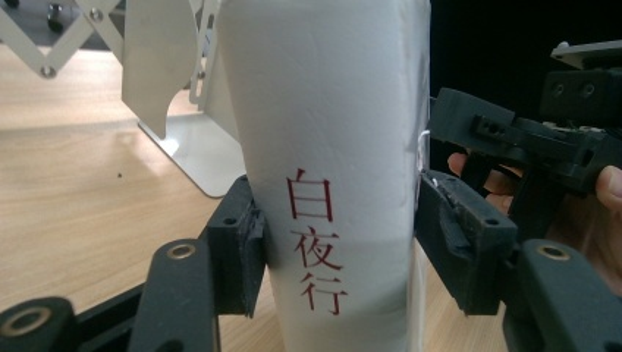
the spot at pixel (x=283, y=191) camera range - 7.2 cm
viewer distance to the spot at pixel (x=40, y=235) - 20.1 cm
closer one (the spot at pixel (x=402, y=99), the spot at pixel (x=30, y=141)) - The spot at pixel (x=402, y=99)
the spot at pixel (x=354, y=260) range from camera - 7.5 cm
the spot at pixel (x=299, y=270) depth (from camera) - 7.9 cm
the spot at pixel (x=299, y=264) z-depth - 7.8 cm
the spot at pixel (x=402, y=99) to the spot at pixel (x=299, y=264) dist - 4.5 cm
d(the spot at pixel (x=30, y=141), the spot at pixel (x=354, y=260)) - 30.3 cm
